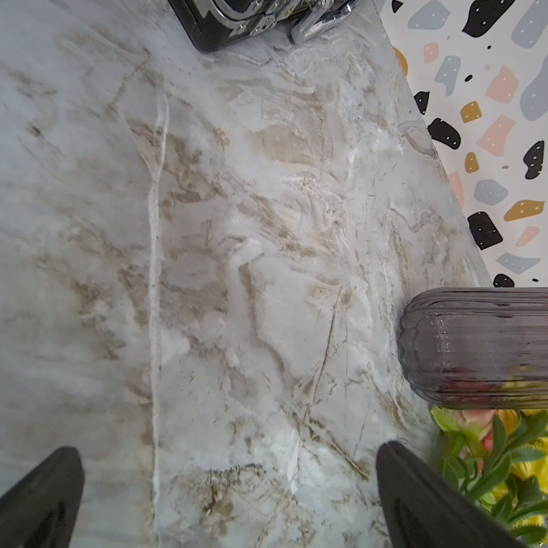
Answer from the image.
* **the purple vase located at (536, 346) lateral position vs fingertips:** right: 21 centimeters
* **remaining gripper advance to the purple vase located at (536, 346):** 11 centimeters
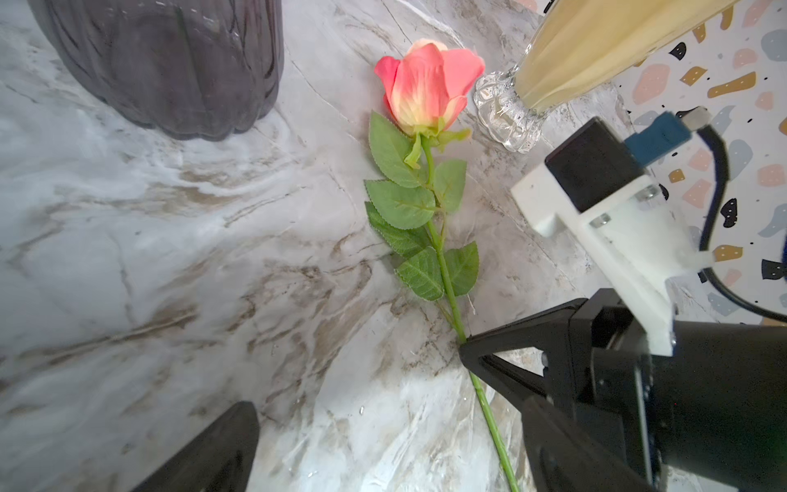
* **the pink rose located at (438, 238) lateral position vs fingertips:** right: 4 centimeters
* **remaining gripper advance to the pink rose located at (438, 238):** 13 centimeters
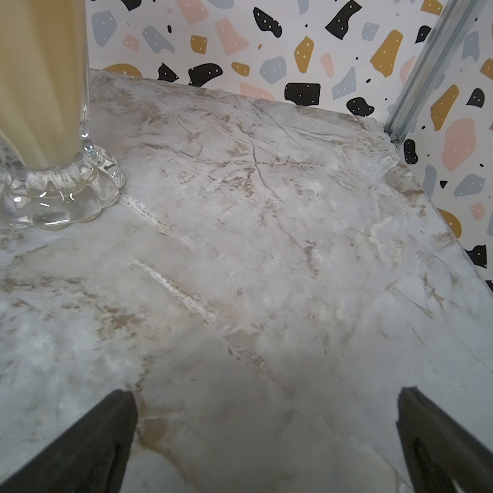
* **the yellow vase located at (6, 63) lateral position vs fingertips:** left: 12 centimeters
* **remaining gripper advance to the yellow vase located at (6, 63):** 9 centimeters
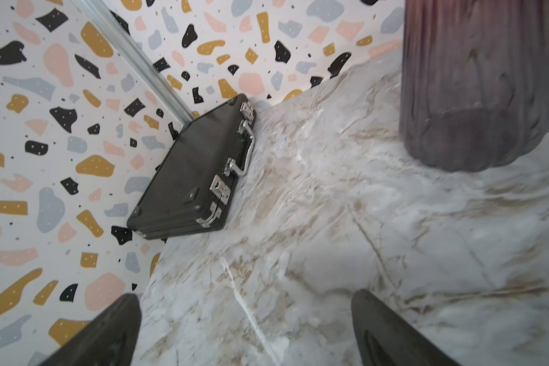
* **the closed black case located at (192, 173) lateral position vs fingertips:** left: 9 centimeters
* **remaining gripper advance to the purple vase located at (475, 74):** 11 centimeters
